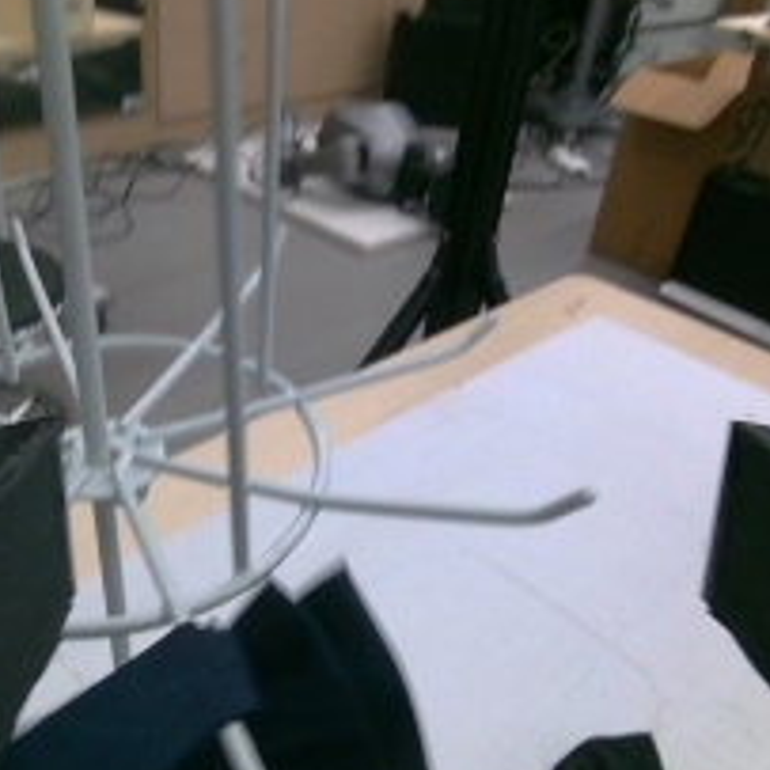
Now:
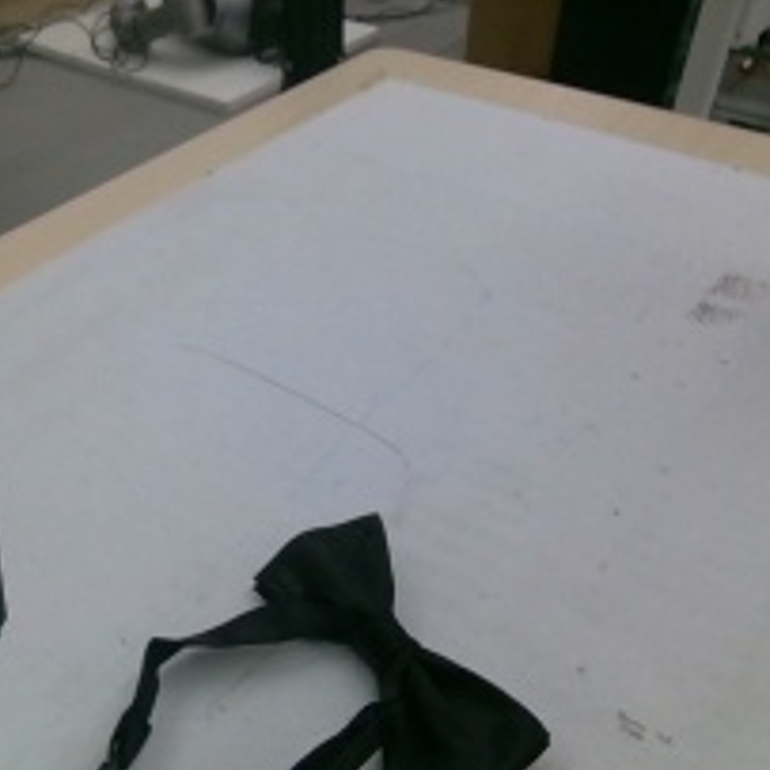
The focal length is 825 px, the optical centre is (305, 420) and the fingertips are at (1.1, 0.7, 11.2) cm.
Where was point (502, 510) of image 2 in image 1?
[738, 744]
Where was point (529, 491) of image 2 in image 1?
[758, 732]
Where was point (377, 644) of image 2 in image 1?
out of view
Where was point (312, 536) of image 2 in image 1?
[602, 744]
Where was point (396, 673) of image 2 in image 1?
out of view
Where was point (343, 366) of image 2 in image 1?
[594, 590]
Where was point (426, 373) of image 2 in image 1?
[662, 609]
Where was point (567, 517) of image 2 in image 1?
out of view
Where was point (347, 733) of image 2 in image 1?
out of view
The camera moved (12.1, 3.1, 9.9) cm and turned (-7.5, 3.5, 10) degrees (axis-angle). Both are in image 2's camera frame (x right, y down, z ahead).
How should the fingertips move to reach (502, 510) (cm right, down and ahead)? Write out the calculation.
In image 1: (738, 744)
Lens distortion: small
With the camera's turn undone = (738, 744) rotated by (7.5, -3.5, -10) degrees = (699, 548)
Disparity in x = 699 - 502 = 197 px
Pixels from centre = 699 - 305 = 394 px
Depth = (focal length × move right - pixels from centre × move ahead) / disparity = (825 × 12.1 - 394 × 9.9) / 197 = (9982.5 - 3900.6) / 197 = 6081.9 / 197 = 30.9 cm
Right of the camera = (x - centre x) × depth / focal length = (502 - 305) × 30.9 / 825 = 7.4 cm
Down from the camera = (y - centre y) × depth / focal length = (510 - 420) × 30.9 / 825 = 3.4 cm
From the fingertips = (right, down, depth) - fingertips = (7.4, 3.4, 30.9) - (1.1, 0.7, 11.2) = (6.3, 2.7, 19.7) cm
Would the fingertips close on that exact spot? no
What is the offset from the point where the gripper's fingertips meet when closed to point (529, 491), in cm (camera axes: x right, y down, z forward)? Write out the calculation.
In image 1: (758, 732)
Lens distortion: small
With the camera's turn undone = (758, 732) rotated by (7.5, -3.5, -10) degrees = (716, 534)
Disparity in x = 716 - 529 = 187 px
Pixels from centre = 716 - 305 = 411 px
Depth = (focal length × move right - pixels from centre × move ahead) / disparity = (825 × 12.1 - 411 × 9.9) / 187 = (9982.5 - 4068.9) / 187 = 5913.6 / 187 = 31.6 cm
Right of the camera = (x - centre x) × depth / focal length = (529 - 305) × 31.6 / 825 = 8.6 cm
Down from the camera = (y - centre y) × depth / focal length = (491 - 420) × 31.6 / 825 = 2.7 cm
From the fingertips = (right, down, depth) - fingertips = (8.6, 2.7, 31.6) - (1.1, 0.7, 11.2) = (7.5, 2.0, 20.4) cm
Would the fingertips close on that exact spot? no
